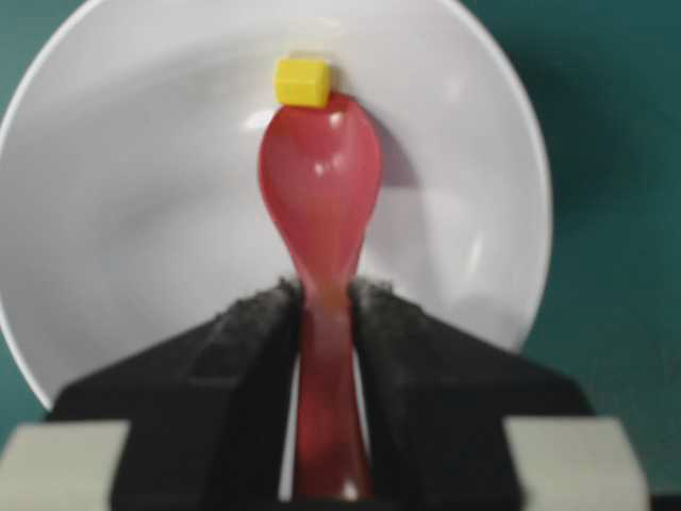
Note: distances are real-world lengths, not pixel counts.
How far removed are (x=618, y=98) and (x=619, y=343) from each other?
0.265ft

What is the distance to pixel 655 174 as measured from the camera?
0.744ft

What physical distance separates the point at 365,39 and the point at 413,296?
0.078 m

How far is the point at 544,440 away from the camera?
0.247ft

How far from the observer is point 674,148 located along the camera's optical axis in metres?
0.226

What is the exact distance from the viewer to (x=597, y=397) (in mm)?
229

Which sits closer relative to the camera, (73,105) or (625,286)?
(73,105)

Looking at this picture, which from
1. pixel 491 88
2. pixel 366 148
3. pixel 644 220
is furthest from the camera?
pixel 644 220

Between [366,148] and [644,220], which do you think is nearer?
[366,148]

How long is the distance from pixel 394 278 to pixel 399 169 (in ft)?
0.114

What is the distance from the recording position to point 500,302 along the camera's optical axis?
7.05 inches

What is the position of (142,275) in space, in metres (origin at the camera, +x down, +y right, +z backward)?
(0.003, -0.062, -0.223)

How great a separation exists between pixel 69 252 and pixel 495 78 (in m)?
0.132

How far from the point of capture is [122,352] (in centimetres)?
21.0

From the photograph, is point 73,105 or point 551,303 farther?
point 551,303

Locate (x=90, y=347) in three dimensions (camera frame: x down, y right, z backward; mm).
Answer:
(24, -72, -203)

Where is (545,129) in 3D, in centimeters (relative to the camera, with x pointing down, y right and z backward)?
(-4.6, 7.0, -23.2)

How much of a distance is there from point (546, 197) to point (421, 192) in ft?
0.185

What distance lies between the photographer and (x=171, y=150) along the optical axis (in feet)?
0.734

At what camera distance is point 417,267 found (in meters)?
0.217

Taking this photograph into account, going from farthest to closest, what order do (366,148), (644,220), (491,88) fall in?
(644,220)
(366,148)
(491,88)

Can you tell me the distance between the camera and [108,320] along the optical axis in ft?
0.692

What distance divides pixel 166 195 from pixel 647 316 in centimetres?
16.3
